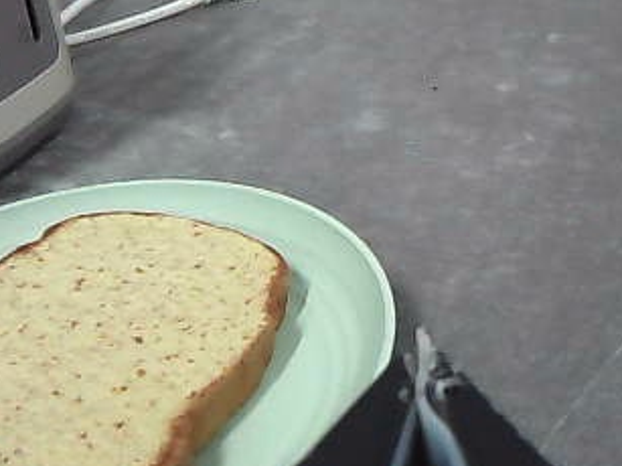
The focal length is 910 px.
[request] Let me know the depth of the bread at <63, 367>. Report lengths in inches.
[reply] 12.0 inches
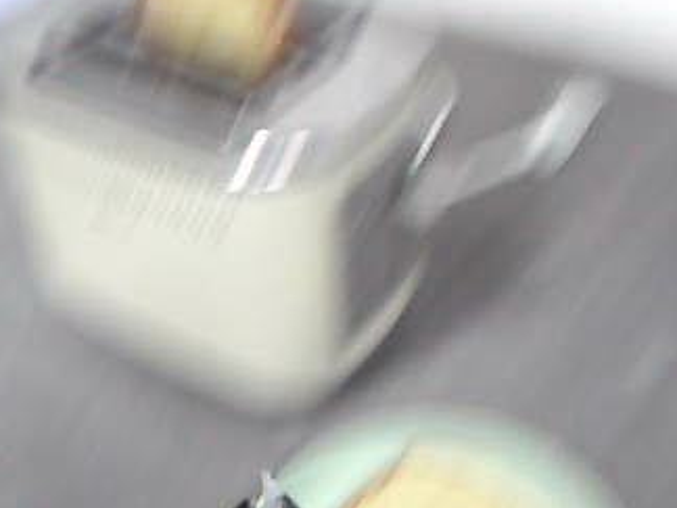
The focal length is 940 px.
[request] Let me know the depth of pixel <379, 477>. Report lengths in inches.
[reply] 20.1 inches
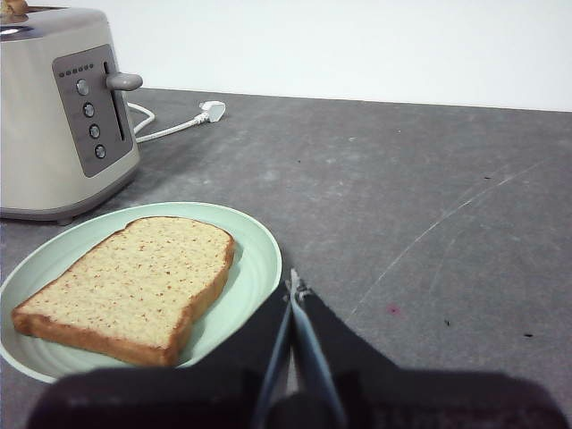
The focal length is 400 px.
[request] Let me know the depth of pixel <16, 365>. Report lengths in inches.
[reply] 9.2 inches
